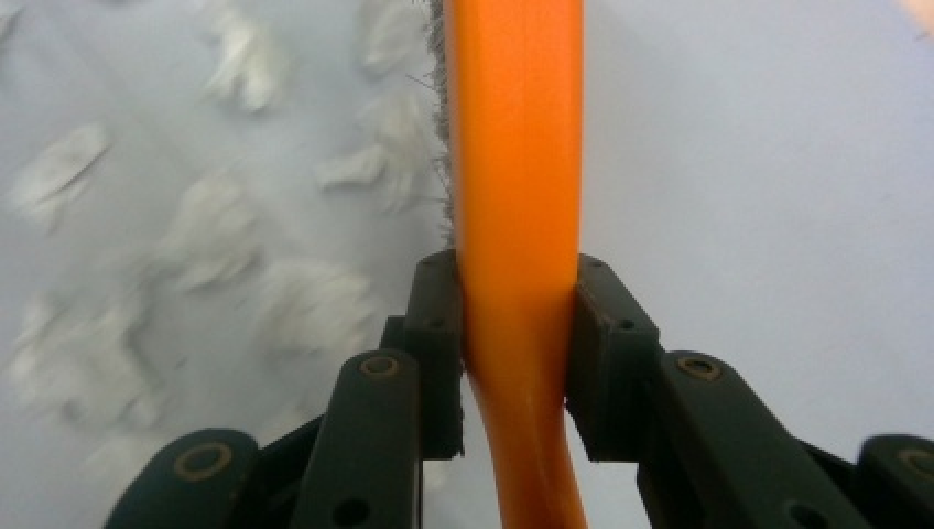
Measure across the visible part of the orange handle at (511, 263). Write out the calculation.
Physical span: about 2.2 cm
Endpoints: (458, 264), (575, 263)
Apparent span = sqrt((575 - 458)^2 + (264 - 263)^2) = 117 px
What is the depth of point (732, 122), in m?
0.211
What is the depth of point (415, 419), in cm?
6.1
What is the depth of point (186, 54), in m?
0.189
